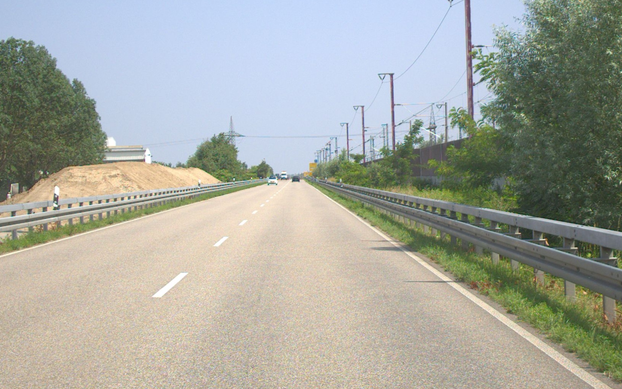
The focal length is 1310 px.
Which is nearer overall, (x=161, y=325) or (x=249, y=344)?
(x=249, y=344)

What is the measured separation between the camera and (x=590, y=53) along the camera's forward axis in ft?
78.3

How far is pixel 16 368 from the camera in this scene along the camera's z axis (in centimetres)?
1019

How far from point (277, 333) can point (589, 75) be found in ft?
43.6

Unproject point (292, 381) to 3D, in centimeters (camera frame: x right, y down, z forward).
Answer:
(-13, 135, 951)

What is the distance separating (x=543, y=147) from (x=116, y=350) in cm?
1470

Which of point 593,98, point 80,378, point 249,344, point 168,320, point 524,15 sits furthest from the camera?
point 524,15

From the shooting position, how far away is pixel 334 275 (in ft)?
62.6

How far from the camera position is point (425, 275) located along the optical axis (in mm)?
19105

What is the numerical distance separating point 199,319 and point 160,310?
1.05 m

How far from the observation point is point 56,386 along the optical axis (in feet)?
30.4

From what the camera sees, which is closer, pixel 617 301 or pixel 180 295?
pixel 617 301

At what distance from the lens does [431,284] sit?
58.3 feet

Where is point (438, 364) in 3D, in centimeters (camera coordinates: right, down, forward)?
(102, 135, 1045)

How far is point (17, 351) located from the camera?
1111 cm

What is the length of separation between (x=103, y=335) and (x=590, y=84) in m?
13.8

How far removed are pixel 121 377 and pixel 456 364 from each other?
2657 millimetres

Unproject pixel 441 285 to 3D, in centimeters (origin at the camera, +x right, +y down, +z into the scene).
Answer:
(176, 121, 1772)

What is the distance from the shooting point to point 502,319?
13587 millimetres

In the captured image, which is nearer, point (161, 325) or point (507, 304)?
point (161, 325)

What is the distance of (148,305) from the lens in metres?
14.9

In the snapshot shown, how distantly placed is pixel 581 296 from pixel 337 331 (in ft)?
14.0

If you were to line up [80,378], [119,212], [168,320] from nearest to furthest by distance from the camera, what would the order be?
[80,378], [168,320], [119,212]
